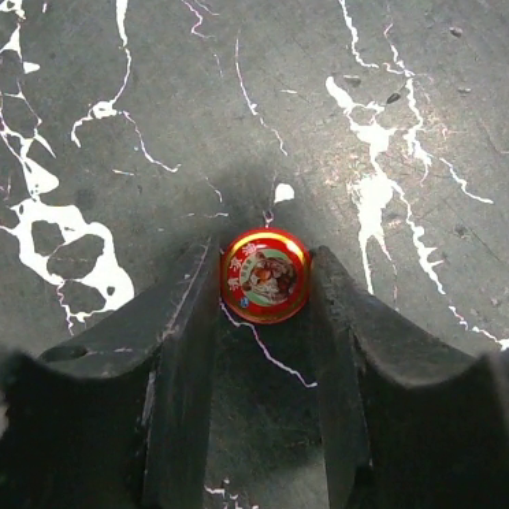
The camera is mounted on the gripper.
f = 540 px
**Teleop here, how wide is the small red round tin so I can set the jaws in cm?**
1.9

